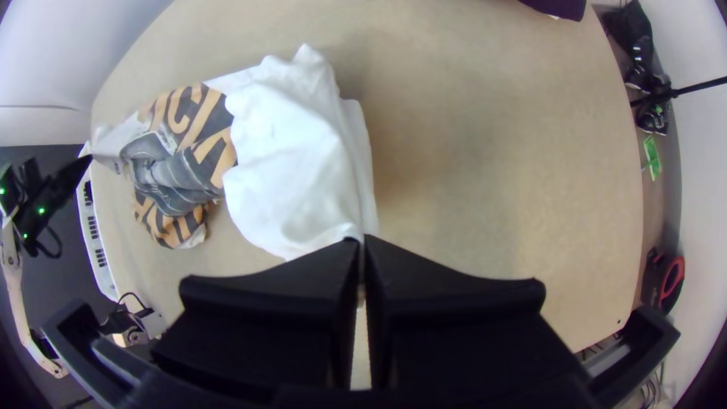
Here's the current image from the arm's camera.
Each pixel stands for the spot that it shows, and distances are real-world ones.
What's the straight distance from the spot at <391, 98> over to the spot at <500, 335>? about 242 millimeters
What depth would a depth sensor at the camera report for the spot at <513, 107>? about 223 millimeters
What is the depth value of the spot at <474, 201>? about 239 millimeters
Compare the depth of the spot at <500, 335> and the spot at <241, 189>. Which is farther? the spot at <241, 189>
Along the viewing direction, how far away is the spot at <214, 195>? about 238 millimeters
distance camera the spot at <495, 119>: about 229 millimeters
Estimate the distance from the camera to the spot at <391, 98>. about 253 millimeters
